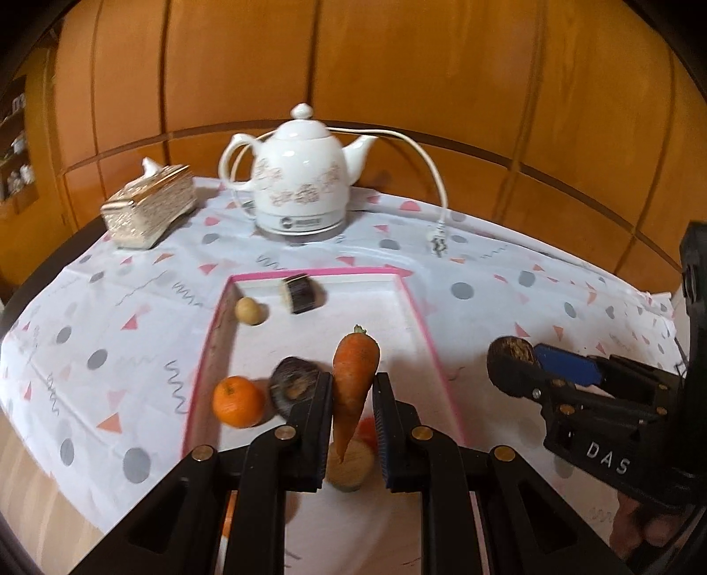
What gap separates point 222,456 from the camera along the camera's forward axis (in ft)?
0.218

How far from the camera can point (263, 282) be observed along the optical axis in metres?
0.276

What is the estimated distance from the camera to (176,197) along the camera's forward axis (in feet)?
1.262

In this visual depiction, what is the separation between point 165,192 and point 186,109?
243mm

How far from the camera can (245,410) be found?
162mm

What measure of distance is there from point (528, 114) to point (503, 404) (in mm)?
458

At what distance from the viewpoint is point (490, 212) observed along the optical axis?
444mm

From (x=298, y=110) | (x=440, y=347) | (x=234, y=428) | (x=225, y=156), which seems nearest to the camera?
(x=234, y=428)

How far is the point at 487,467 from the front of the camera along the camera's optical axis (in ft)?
0.203

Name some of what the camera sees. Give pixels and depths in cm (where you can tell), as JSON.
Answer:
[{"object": "pink-rimmed white tray", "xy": [416, 306]}, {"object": "small tan fruit", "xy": [248, 310], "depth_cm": 24.5}, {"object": "white electric teapot", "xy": [305, 182], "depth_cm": 31.9}, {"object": "dark round fruit", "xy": [292, 385], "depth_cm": 18.2}, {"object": "gold-patterned tissue box", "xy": [151, 211], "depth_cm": 33.3}, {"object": "orange carrot", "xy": [354, 381], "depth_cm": 11.1}]

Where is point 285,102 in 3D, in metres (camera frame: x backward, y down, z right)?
(-0.380, -0.373, -0.120)

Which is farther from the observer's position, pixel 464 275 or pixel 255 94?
pixel 255 94

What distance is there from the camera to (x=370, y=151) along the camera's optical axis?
0.418 m

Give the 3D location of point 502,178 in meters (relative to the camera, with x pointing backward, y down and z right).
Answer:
(-0.396, -0.235, 0.274)

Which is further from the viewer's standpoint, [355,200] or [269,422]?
[355,200]

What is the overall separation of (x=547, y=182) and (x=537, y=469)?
0.479m

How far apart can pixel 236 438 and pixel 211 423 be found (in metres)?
0.023

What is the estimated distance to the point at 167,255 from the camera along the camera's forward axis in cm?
33.7
